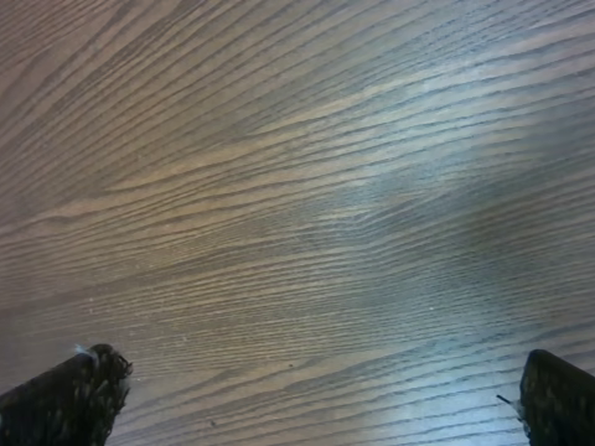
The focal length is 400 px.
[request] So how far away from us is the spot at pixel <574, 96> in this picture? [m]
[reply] about 0.199 metres
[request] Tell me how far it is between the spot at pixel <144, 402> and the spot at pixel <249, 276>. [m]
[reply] about 0.166 metres
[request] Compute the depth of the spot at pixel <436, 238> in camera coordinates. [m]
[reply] about 0.239 metres
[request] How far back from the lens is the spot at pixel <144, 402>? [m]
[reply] about 0.361 metres
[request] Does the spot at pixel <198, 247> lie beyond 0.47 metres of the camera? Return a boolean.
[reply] false
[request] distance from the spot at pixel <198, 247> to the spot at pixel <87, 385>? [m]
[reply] about 0.232 metres
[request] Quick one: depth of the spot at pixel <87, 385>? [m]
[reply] about 0.080 metres
